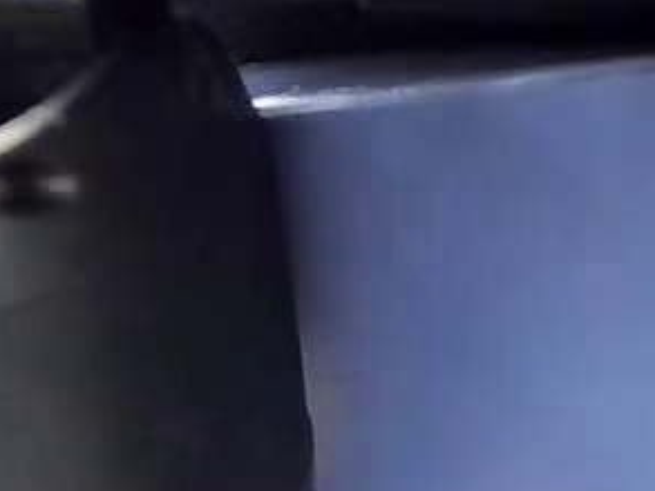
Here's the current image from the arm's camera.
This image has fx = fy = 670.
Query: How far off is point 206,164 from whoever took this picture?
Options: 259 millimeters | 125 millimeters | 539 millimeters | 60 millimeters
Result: 60 millimeters
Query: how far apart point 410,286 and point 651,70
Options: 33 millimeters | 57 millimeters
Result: 33 millimeters
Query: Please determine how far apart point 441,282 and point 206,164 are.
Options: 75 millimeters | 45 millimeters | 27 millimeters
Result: 27 millimeters
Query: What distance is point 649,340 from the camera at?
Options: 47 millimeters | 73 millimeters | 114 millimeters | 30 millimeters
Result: 73 millimeters
